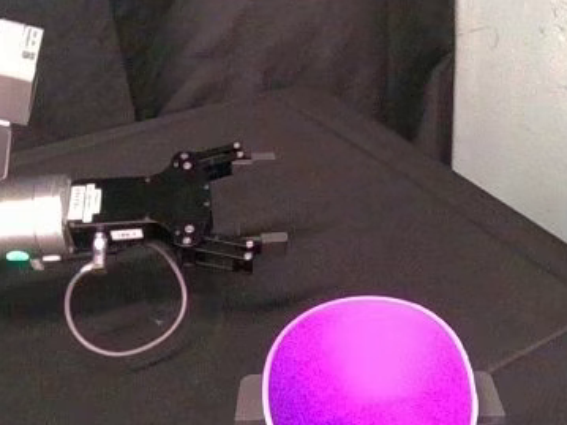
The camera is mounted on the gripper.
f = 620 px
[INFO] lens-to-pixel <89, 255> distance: 450mm
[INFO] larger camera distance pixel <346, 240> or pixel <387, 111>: pixel <387, 111>
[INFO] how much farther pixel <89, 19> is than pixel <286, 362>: 626mm
